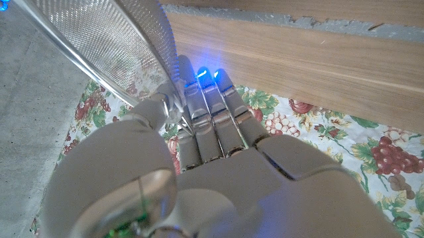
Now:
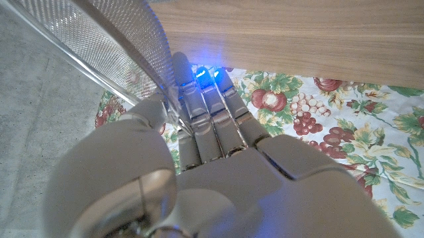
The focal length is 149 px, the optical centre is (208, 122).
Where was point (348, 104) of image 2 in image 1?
[315, 127]
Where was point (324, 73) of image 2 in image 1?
[297, 96]
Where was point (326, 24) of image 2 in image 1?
[294, 56]
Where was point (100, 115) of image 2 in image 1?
[81, 106]
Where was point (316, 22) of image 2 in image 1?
[285, 53]
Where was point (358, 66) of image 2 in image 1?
[324, 95]
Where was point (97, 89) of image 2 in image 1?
[81, 79]
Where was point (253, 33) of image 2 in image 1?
[232, 52]
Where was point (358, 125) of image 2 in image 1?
[321, 148]
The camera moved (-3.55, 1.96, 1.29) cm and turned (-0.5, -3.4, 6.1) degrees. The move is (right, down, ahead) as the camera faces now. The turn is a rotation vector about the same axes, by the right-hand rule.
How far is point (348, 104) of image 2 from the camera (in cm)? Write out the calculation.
Same point in image 1: (315, 127)
Lens distortion: small
Corrected for the turn = (315, 127) rotated by (0.5, 3.4, -6.1) degrees = (329, 113)
Parallax in x = 329 - 348 = -19 px
Pixels from centre = 329 - 208 = 121 px
Depth = (focal length * move right - pixels from centre * move ahead) / parallax = (149 * (-3.55) - 121 * 1.29) / (-19) = (-528.95 - 156.09) / (-19) = -685.04 / (-19) = 36.1 cm
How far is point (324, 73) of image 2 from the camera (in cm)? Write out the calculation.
Same point in image 1: (297, 96)
Lens distortion: small
Corrected for the turn = (297, 96) rotated by (0.5, 3.4, -6.1) degrees = (306, 83)
Parallax in x = 306 - 324 = -18 px
Pixels from centre = 306 - 208 = 98 px
Depth = (focal length * move right - pixels from centre * move ahead) / parallax = (149 * (-3.55) - 98 * 1.29) / (-18) = (-528.95 - 126.42) / (-18) = -655.37 / (-18) = 36.4 cm
